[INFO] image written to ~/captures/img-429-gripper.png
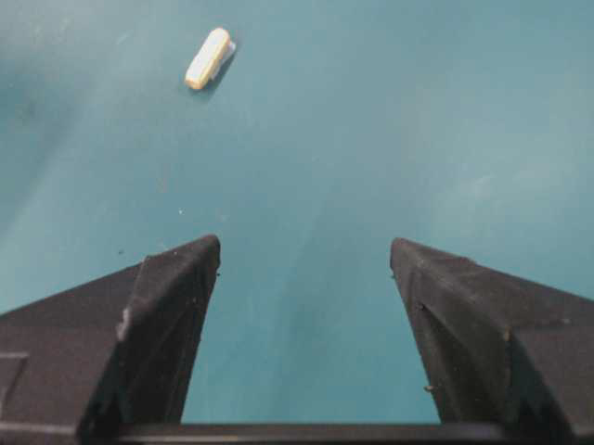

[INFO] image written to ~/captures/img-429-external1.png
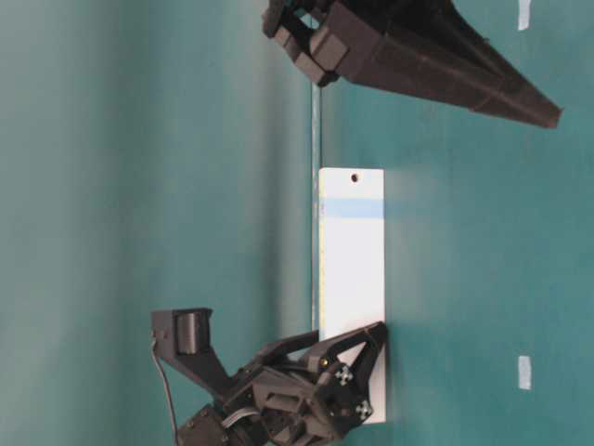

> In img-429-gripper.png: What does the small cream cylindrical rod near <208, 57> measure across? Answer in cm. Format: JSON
{"answer_cm": 1.0}
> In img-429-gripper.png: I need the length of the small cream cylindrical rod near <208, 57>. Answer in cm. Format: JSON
{"answer_cm": 2.5}
